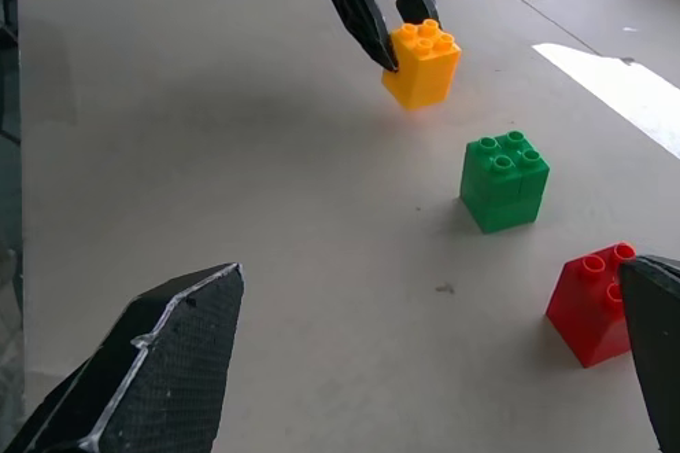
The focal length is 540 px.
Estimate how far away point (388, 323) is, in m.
0.235
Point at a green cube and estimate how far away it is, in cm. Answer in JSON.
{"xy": [506, 173], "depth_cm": 24.7}
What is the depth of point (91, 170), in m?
0.310
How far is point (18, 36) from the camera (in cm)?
42.6
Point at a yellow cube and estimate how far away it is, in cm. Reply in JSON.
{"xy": [427, 52], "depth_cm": 30.1}
